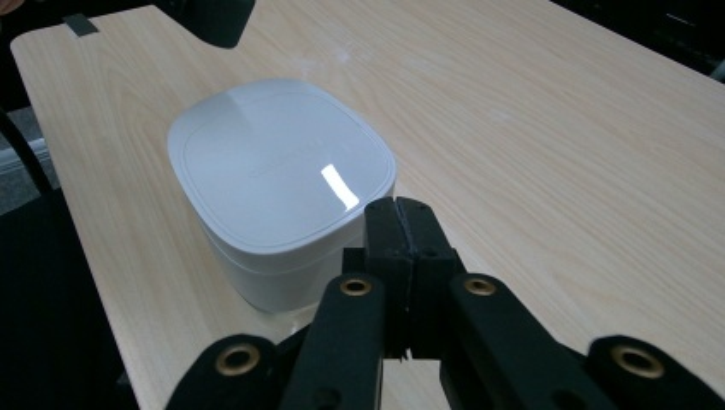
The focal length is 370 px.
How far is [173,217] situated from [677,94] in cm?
49.2

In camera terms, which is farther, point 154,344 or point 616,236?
point 616,236

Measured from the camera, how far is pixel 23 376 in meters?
0.256

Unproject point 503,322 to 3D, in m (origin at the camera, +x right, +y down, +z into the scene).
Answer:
(0.023, 0.020, 0.061)

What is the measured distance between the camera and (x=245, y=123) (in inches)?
5.81

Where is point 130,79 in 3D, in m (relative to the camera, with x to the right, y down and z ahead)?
(-0.216, -0.117, 0.345)

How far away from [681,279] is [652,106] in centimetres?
20.4

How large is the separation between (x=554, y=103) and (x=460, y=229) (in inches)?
7.64

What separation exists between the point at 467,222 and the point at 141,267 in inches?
8.62

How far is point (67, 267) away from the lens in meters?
0.303

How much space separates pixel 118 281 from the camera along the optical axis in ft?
0.741

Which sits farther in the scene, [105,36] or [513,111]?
[105,36]

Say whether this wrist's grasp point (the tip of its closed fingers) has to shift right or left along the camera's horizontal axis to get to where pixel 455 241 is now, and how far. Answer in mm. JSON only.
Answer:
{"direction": "right", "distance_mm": 56}

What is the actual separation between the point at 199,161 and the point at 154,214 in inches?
5.90

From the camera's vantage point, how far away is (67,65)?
1.155 feet

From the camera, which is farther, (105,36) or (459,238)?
(105,36)

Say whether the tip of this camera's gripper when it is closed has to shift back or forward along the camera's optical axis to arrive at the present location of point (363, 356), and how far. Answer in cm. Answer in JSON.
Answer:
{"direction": "back", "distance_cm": 5.8}

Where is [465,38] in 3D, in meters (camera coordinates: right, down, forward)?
(0.120, -0.192, 0.428)

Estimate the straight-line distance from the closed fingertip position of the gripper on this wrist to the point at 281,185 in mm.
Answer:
43

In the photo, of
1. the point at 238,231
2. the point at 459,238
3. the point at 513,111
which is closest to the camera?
the point at 238,231

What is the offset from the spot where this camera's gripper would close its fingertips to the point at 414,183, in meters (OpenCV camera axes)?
(0.032, -0.023, 0.174)

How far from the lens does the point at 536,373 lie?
0.164 ft

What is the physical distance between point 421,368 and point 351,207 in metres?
0.127

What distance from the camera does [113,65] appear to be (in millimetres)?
356

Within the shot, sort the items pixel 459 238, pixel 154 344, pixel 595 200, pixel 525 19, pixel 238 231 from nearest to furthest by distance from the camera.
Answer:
pixel 238 231 → pixel 154 344 → pixel 459 238 → pixel 595 200 → pixel 525 19

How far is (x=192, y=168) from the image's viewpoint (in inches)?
5.22

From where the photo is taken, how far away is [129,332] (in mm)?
208
